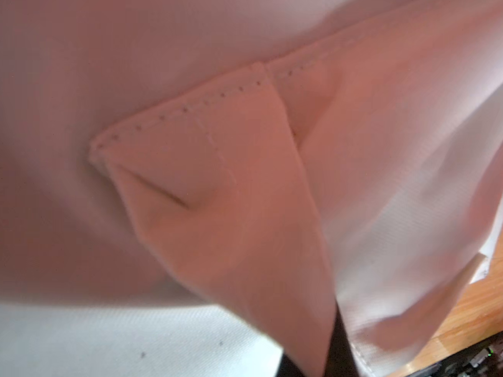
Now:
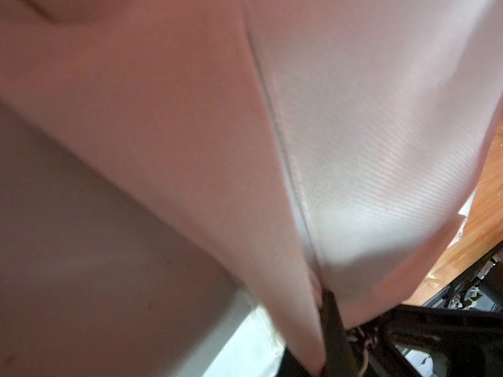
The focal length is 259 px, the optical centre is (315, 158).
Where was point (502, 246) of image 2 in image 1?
[500, 338]
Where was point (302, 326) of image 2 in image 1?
moved
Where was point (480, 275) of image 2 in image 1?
[473, 363]
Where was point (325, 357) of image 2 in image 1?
on the gripper
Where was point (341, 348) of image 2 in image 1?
on the gripper
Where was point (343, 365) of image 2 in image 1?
on the gripper
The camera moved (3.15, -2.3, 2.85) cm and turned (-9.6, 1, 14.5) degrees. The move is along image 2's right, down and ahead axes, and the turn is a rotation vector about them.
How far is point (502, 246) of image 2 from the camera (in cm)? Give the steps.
Match in image 1: (500, 338)
Lens distortion: small, but non-square pixels can throw off triangulation
Depth by eye ≈ 48.3 cm
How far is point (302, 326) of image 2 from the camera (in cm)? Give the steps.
Match in image 1: it moved, so can't triangulate
Depth by eye ≈ 7.5 cm
